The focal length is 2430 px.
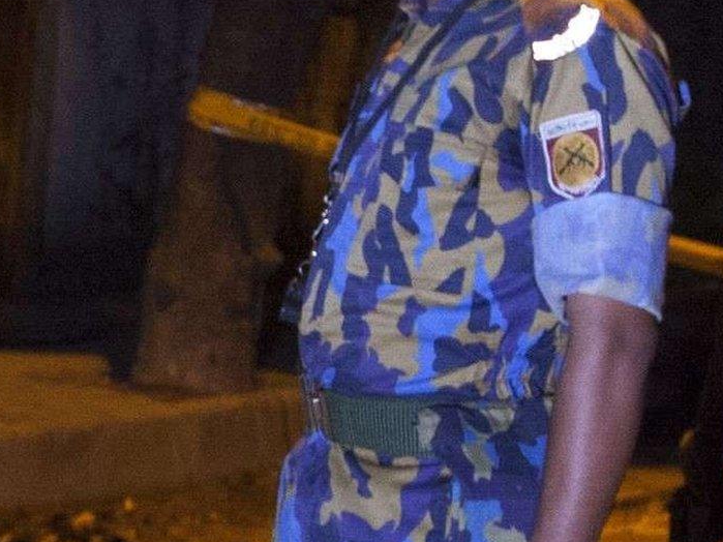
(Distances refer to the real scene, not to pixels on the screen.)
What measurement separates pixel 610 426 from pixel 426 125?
0.41 meters

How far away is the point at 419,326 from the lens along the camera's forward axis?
9.26ft

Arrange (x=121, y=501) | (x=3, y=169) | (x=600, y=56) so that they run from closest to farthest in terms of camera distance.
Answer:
(x=600, y=56) < (x=121, y=501) < (x=3, y=169)

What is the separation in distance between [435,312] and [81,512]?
5.87 meters

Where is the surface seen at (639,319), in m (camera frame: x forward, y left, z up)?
(2.72, -0.31, -0.05)

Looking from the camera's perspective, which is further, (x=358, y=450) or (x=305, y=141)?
(x=305, y=141)

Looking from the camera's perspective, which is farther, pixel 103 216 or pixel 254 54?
pixel 103 216

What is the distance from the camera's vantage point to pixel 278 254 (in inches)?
379

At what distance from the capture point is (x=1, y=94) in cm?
1228

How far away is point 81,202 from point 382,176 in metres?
10.2

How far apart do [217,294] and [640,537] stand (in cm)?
197

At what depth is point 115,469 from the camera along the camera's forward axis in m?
8.80

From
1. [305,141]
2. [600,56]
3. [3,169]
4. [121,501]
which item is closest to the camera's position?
[600,56]

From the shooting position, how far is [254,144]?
955cm

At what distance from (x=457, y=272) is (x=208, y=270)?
22.7ft

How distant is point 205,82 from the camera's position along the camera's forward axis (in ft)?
31.4

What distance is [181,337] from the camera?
964 centimetres

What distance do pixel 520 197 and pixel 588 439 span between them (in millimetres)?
302

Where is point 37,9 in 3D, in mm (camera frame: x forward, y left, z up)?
(12449, 1669, 1349)

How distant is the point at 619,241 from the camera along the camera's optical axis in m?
2.72

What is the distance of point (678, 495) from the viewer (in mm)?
4374

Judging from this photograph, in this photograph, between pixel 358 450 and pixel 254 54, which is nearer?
pixel 358 450

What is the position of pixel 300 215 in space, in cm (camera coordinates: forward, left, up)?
(1372, 34, 31)
